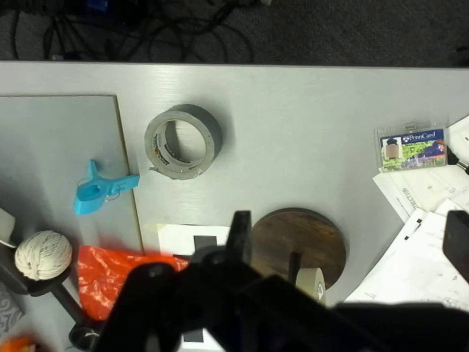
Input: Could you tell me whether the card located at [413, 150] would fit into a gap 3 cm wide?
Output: No.
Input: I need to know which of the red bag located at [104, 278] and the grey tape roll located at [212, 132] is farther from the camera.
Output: I'd go with the red bag.
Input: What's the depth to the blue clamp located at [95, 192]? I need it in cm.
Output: The depth is 52.9 cm.
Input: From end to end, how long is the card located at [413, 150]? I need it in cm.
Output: About 8.8 cm, I think.
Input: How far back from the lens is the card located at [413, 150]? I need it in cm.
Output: Somewhere near 51.9 cm.
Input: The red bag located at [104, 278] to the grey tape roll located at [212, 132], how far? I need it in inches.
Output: Roughly 13.7 in.
